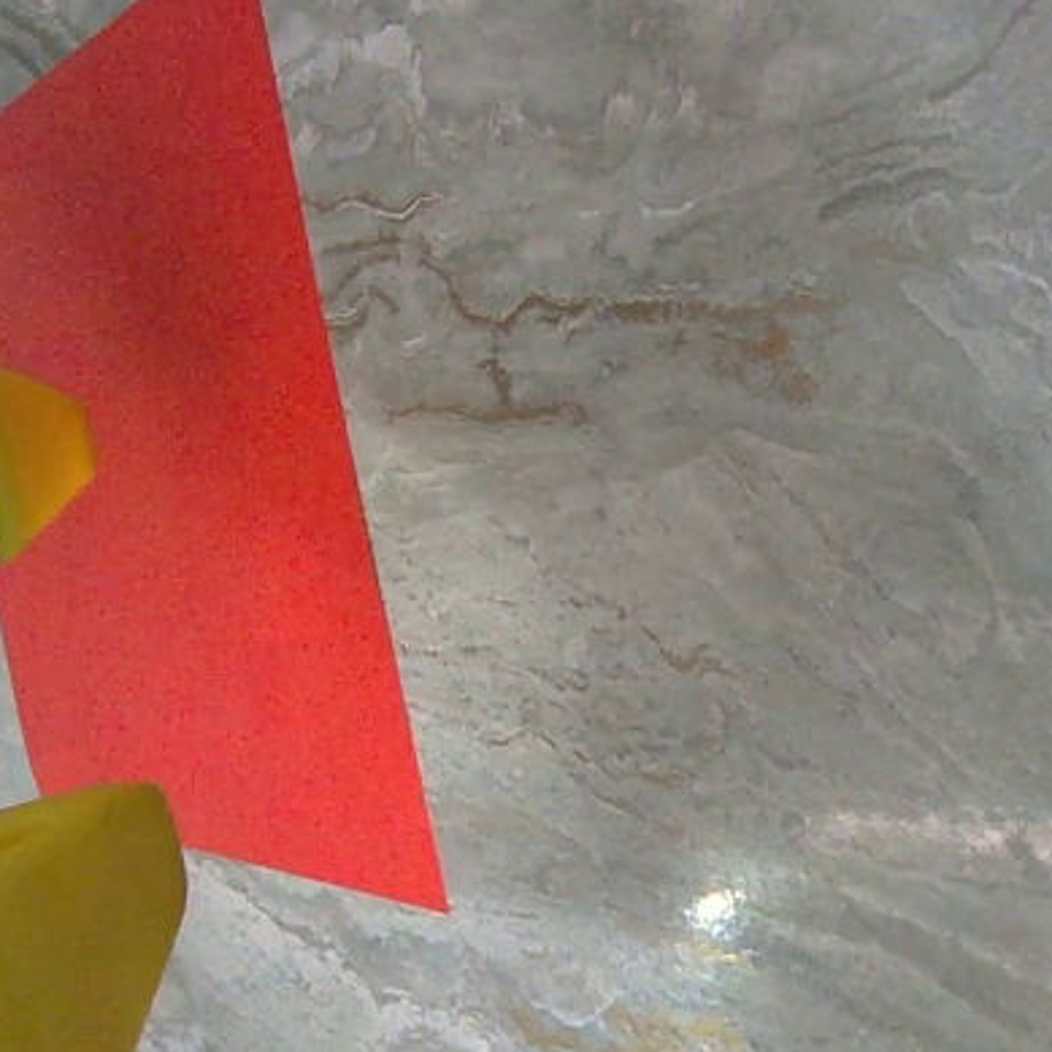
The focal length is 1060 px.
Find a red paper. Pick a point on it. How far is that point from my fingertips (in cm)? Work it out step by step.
Where the fingertips would meet: pixel (697, 828), depth ≈ 9.3 cm
Red paper: pixel (114, 244), depth ≈ 23.8 cm
Ahead = object depth - fingertip depth = 23.8 - 9.3 = 14.5 cm
Right of the fingertips ≈ -13.1 cm
Down from the fingertips ≈ -7.7 cm
Straight-line distance = √(ahead² + right² + down²) = √(14.5² + (-13.1)² + (-7.7)²) = 21.0 cm
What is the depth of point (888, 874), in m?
0.14
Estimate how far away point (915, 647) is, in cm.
13.3
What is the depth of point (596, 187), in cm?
15.2
